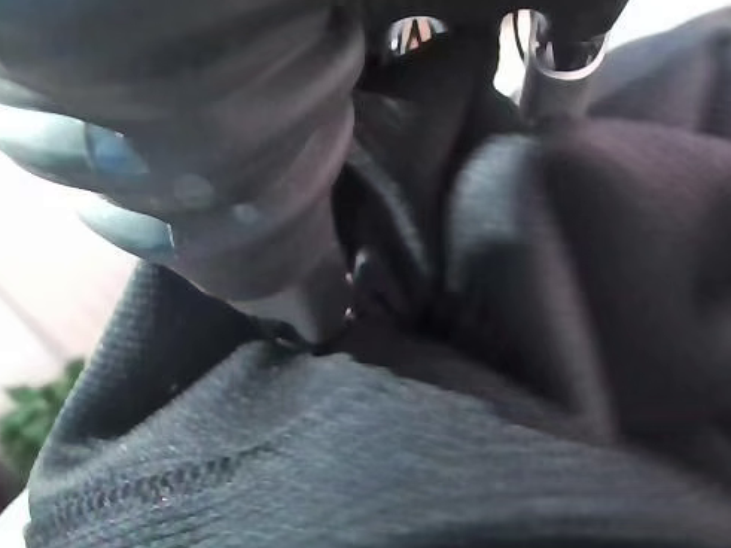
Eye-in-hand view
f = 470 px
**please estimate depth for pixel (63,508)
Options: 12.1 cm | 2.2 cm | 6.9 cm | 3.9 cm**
6.9 cm

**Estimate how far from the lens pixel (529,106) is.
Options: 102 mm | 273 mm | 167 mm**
102 mm

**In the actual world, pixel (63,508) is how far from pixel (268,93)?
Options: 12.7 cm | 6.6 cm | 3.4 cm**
6.6 cm

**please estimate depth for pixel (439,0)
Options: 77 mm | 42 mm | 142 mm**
77 mm

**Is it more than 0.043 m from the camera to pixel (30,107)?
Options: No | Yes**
Yes

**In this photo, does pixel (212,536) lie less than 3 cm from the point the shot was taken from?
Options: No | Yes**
No

